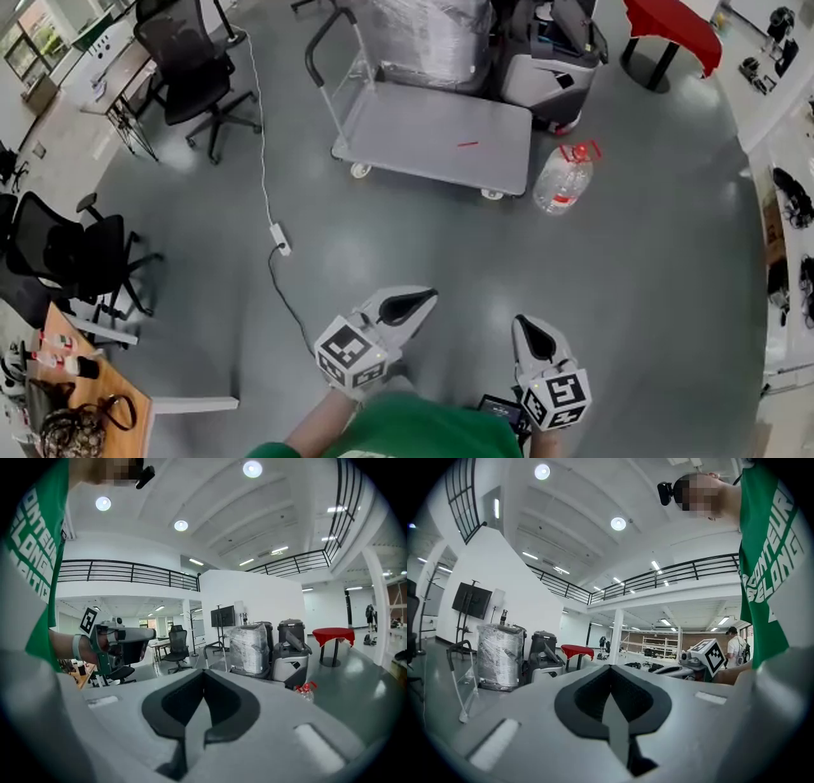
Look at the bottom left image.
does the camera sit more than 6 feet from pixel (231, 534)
Yes.
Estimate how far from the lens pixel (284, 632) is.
About 5.6 feet.
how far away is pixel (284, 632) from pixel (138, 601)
About 17.0 feet.
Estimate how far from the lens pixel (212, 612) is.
About 12.6 feet.
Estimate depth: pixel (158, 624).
About 25.9 feet.
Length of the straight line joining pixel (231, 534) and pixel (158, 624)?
About 27.9 feet.
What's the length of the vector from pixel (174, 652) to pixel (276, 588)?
About 11.1 feet.
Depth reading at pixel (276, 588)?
About 7.8 feet.
